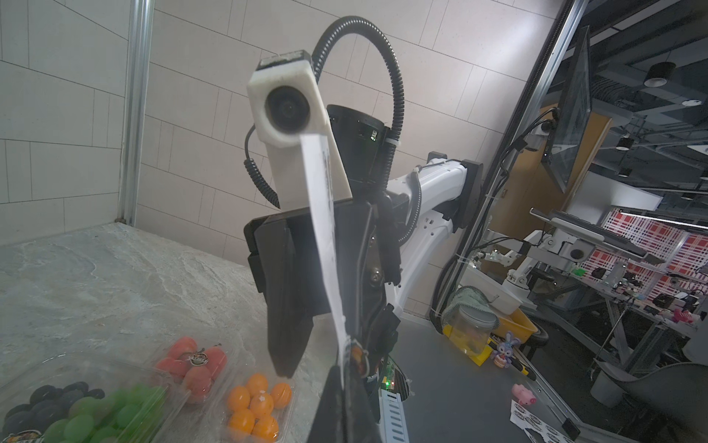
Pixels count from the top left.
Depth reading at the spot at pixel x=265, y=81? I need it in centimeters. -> Looks like 13.1 cm.
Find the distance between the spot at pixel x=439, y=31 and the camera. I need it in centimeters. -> The spot at pixel x=439, y=31 sits about 60.0 cm away.
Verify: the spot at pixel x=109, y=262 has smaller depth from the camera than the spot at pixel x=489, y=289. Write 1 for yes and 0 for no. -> 1
